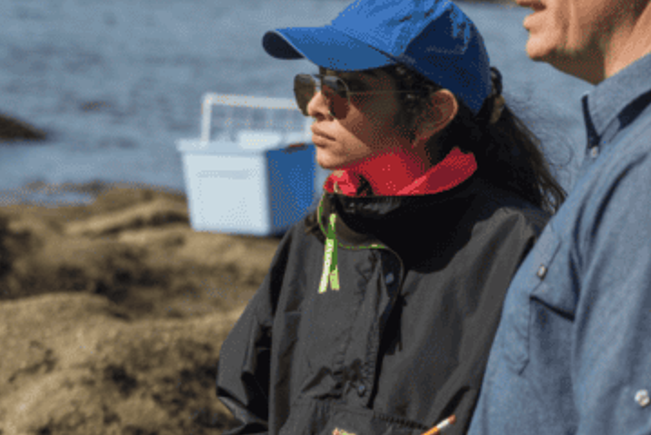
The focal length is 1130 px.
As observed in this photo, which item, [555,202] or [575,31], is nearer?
[575,31]

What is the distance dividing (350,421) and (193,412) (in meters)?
2.38

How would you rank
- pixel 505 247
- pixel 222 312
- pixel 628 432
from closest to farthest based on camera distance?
pixel 628 432, pixel 505 247, pixel 222 312

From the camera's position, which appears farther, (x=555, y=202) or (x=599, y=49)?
(x=555, y=202)

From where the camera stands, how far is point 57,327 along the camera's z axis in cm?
491

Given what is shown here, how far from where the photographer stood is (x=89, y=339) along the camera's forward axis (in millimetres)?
4755

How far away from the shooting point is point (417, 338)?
7.12 feet

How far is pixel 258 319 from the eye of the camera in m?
2.39

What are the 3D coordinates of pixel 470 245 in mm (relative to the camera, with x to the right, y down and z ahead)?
(286, 55, 2215)

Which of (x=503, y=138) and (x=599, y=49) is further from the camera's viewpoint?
(x=503, y=138)

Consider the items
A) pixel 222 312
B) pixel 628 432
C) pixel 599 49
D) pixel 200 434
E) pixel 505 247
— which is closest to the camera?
pixel 628 432

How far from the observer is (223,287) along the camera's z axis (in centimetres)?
662

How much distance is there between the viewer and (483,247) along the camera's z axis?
2.20 m

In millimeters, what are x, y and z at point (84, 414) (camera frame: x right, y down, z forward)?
(-905, 740, 4362)

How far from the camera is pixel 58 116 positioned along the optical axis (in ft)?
69.2

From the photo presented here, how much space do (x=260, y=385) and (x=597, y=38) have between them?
126 cm

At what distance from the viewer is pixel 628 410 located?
48.6 inches

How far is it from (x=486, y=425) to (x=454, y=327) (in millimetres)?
666

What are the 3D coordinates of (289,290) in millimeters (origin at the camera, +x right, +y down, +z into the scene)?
(-74, 151, 2352)

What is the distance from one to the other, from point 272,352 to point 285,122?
844 centimetres

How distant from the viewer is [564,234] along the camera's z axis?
4.45ft

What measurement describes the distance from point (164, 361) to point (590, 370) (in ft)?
11.6

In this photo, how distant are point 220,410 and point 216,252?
2.88 m
